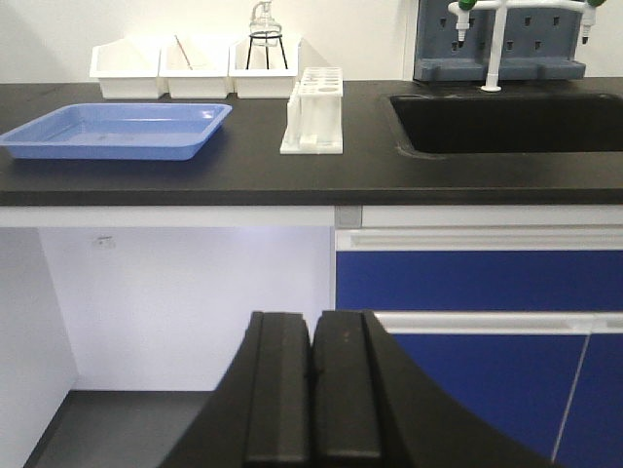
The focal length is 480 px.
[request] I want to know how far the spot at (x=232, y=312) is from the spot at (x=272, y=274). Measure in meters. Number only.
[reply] 0.151
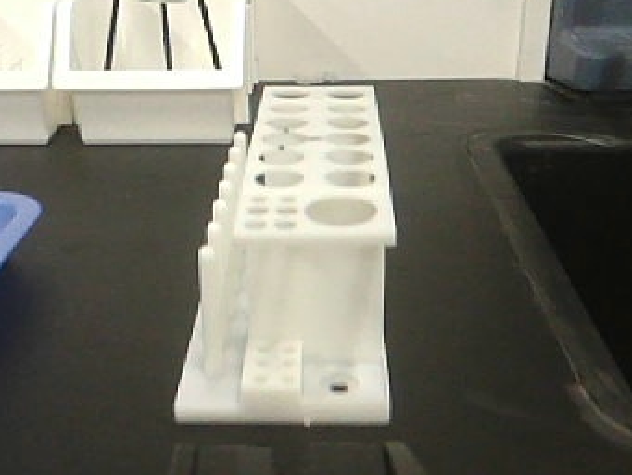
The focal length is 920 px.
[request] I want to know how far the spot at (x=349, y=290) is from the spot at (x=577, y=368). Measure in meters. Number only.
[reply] 0.127
